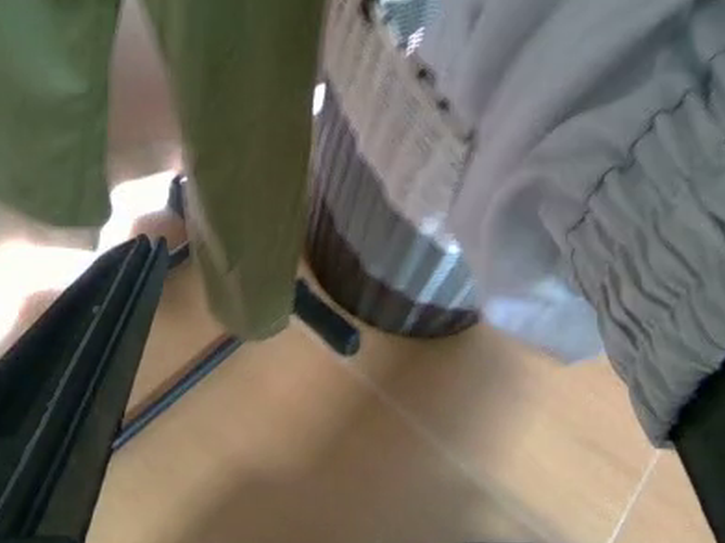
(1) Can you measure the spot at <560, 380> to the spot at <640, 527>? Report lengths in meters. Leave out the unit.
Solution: 0.219
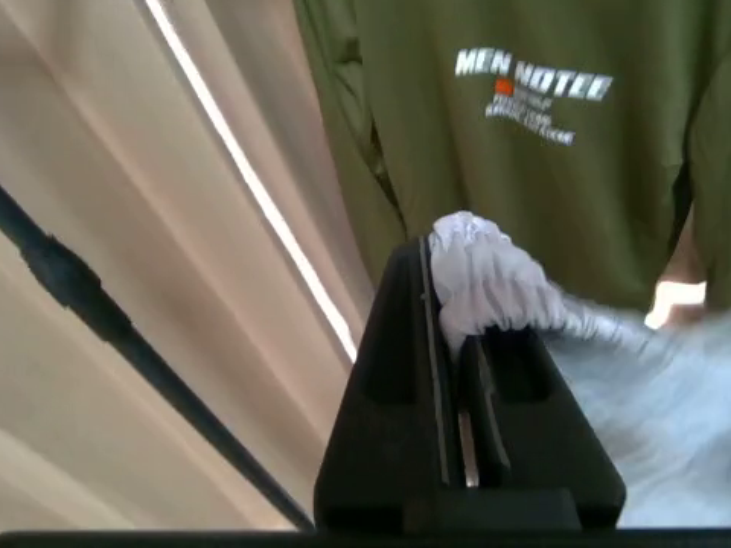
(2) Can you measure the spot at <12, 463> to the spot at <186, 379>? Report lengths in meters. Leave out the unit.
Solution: 0.222
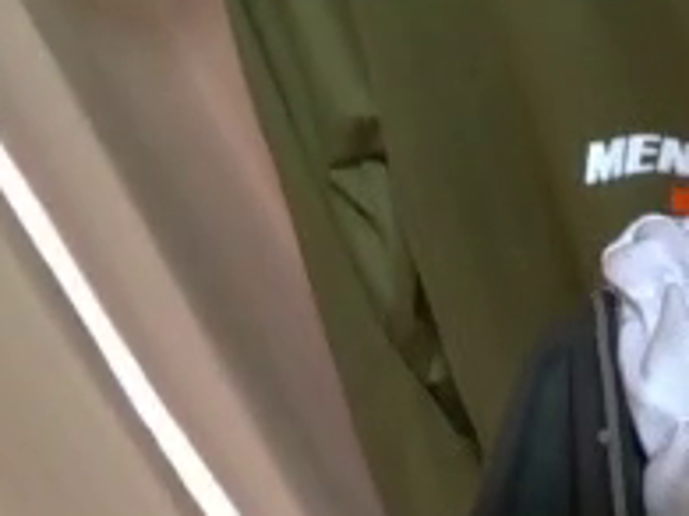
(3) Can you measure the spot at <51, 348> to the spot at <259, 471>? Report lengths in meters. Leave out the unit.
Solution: 0.130
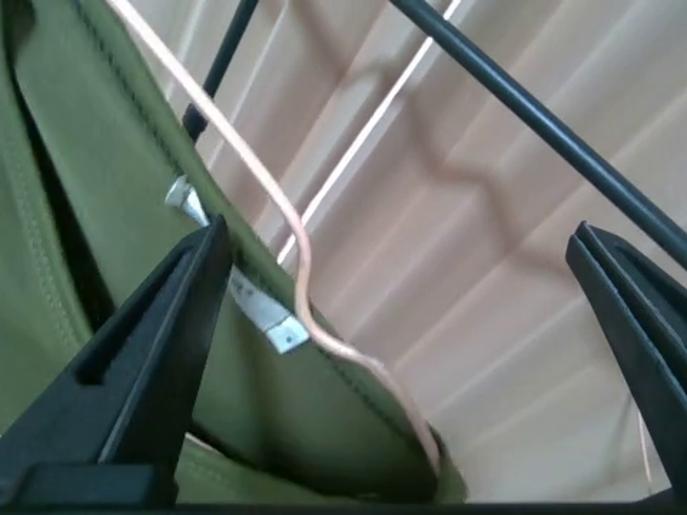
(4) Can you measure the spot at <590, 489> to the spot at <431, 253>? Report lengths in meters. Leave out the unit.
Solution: 0.492
